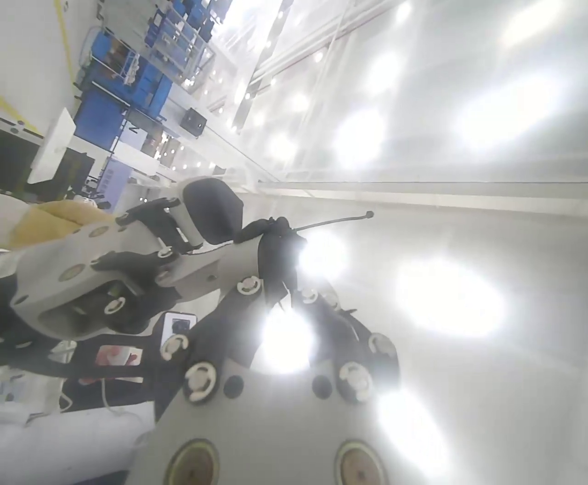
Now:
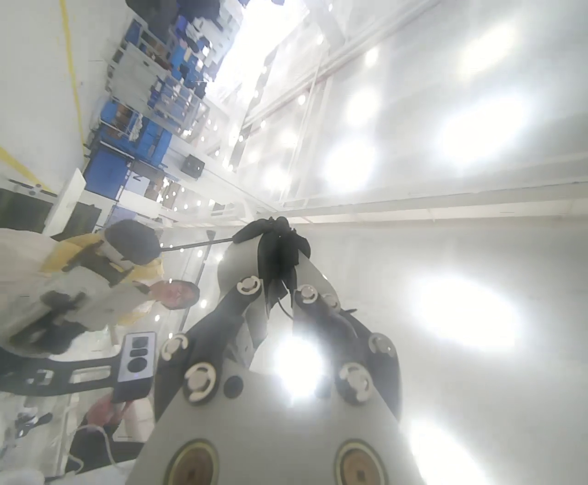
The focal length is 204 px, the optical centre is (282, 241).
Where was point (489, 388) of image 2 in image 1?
[456, 366]
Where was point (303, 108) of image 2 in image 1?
[319, 67]
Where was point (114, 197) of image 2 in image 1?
[108, 148]
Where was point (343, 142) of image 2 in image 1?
[357, 112]
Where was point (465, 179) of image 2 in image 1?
[478, 167]
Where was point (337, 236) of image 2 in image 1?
[338, 214]
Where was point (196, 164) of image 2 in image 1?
[198, 120]
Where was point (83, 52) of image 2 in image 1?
out of view
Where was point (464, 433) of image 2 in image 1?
[427, 401]
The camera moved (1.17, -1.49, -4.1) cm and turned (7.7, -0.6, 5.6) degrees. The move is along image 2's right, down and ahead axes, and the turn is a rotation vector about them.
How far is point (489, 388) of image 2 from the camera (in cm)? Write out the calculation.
In image 1: (456, 366)
Lens distortion: small
With the camera's turn undone = (456, 366) rotated by (-7.7, 0.6, -5.6) degrees = (490, 388)
Shift in x = 490 − 489 = 1 px, too small to triangulate
Depth ≈ 447.6 cm
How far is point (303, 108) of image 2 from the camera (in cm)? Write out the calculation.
In image 1: (319, 67)
Lens distortion: small
With the camera's turn undone = (319, 67) rotated by (-7.7, 0.6, -5.6) degrees = (303, 107)
Shift in y = 107 − 108 = -1 px, too small to triangulate
Depth ≈ 1008.2 cm
